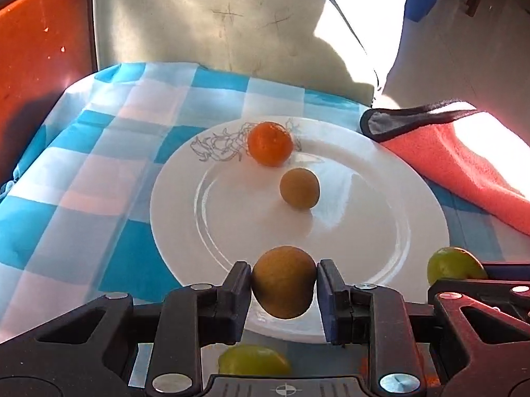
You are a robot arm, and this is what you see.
The estimated depth of the brown fruit at x=285, y=271 from the camera is 14.1 cm.
The width across the tangerine at x=267, y=142 works out to 3.5 cm.
Measured in 3D, the distance from the white plate at x=218, y=210 to the tangerine at x=267, y=142 is 6.5 cm.
